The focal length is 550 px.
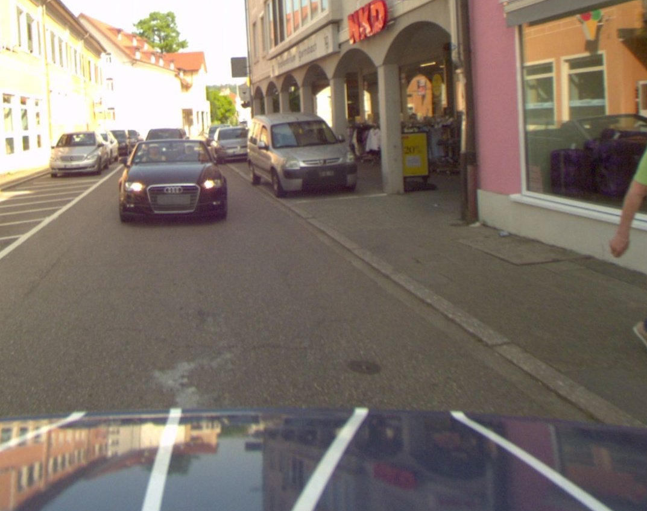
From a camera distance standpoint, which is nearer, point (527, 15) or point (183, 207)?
point (527, 15)

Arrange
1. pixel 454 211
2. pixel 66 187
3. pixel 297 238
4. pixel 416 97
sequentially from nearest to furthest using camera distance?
pixel 297 238 < pixel 454 211 < pixel 66 187 < pixel 416 97

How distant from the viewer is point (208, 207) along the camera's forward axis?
885 cm

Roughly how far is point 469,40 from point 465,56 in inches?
8.4

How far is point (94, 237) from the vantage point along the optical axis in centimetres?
817

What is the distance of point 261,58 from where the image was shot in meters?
22.8

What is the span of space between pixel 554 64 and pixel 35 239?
7444 mm

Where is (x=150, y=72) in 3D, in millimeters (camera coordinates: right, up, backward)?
(-19817, 20798, -59220)

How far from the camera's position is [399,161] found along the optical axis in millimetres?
11109

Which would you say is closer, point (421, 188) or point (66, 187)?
point (421, 188)

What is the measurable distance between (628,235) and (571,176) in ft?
11.0

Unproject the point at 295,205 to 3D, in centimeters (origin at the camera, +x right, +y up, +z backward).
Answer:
(-60, 99, -1136)

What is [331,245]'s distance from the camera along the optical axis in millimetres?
7801

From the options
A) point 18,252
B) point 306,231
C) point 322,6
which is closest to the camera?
point 18,252

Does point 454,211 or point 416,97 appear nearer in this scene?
point 454,211

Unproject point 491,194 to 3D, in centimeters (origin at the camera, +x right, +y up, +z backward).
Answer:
(204, 83, -787)

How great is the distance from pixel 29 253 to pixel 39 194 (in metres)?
7.52

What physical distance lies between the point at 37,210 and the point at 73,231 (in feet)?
10.5

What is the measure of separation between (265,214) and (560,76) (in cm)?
534

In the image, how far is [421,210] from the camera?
10315 millimetres

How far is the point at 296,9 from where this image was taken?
15822mm

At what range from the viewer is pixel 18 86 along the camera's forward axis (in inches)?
740

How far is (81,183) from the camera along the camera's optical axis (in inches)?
629
